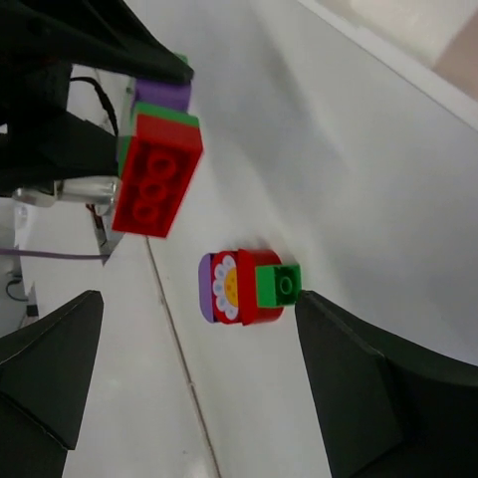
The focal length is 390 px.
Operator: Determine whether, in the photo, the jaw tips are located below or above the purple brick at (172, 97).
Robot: Below.
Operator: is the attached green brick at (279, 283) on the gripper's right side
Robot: Yes.
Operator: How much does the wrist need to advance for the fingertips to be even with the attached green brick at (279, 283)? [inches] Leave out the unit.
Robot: 3.6
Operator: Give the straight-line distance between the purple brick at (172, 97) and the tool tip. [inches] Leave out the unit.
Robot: 4.7
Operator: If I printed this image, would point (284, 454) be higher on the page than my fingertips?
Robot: No.
